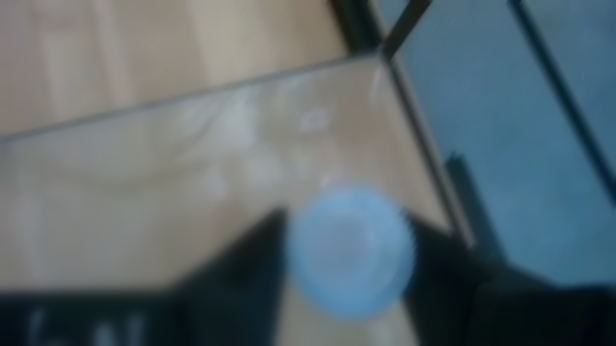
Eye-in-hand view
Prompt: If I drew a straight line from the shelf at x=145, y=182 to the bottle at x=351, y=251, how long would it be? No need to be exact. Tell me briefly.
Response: Around 11cm.

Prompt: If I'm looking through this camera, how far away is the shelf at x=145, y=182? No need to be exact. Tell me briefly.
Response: Roughly 14cm from the viewpoint.

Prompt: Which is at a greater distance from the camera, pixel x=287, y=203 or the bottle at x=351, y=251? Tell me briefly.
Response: It would be pixel x=287, y=203.

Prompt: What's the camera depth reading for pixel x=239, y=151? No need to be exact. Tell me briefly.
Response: 15cm.

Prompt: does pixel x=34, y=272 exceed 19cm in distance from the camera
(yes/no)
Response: No.

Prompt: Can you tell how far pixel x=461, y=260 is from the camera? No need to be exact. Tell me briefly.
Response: Roughly 7cm from the viewpoint.

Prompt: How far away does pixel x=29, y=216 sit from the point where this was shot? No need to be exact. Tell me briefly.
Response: I'd say 13cm.

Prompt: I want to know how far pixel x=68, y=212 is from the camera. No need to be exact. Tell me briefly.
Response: About 14cm from the camera.

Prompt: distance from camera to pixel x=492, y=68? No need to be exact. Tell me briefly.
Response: Around 120cm.

